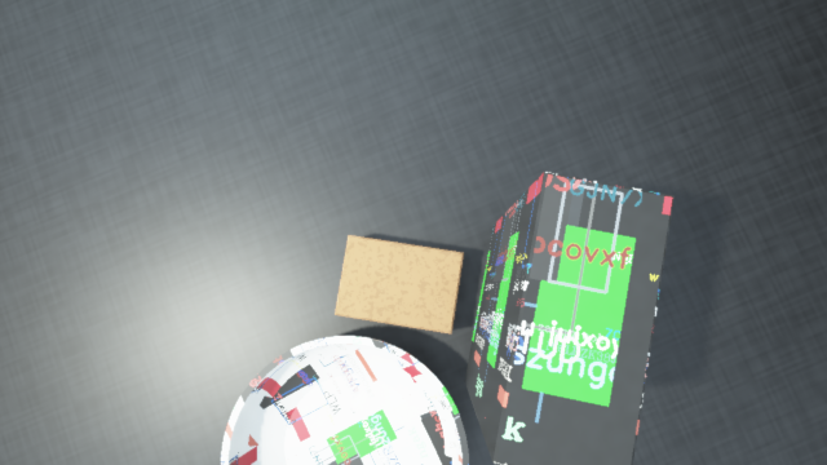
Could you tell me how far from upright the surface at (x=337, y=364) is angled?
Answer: 55 deg
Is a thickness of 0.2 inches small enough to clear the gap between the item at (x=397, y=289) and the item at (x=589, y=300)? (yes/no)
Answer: yes
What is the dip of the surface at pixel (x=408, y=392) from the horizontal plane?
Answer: 32 deg
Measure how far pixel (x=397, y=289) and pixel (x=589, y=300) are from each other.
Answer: 4.7 inches
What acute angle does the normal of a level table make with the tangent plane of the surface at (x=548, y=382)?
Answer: 90 deg
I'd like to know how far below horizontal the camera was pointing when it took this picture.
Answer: 84 deg
